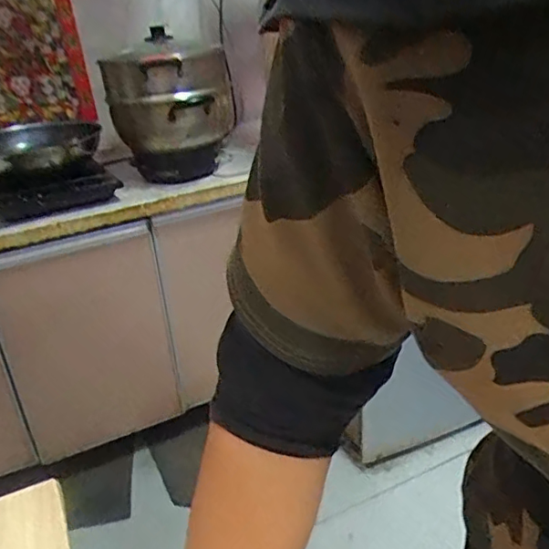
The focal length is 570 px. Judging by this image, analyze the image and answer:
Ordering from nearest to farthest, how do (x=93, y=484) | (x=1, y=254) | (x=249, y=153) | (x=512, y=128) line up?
(x=512, y=128) < (x=1, y=254) < (x=93, y=484) < (x=249, y=153)

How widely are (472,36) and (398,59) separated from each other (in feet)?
0.080

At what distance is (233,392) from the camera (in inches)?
13.55

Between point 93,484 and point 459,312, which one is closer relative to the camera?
point 459,312

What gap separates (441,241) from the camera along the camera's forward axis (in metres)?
0.204

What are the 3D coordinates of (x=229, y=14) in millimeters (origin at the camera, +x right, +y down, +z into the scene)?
(-123, -708, 1541)

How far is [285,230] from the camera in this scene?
25.9 cm

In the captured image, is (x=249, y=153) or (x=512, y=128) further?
(x=249, y=153)

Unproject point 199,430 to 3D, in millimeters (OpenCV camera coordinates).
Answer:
(-216, 448, 1624)

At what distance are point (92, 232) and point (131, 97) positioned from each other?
1.087 feet

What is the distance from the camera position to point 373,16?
193 mm

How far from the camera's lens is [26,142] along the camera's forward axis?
1.417 meters

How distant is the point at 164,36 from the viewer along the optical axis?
1292mm

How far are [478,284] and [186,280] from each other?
1.281 meters

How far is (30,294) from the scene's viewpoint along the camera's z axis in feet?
4.494

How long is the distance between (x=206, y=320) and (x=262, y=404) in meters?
1.252

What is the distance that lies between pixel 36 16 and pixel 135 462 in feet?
3.824

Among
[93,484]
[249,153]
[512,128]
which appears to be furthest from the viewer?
[249,153]

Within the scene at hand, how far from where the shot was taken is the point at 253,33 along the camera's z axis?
156.9 cm

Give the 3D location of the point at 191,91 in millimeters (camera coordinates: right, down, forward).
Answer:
(-188, -417, 1292)

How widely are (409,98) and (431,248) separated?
0.176 ft

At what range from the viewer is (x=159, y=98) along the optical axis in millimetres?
1262
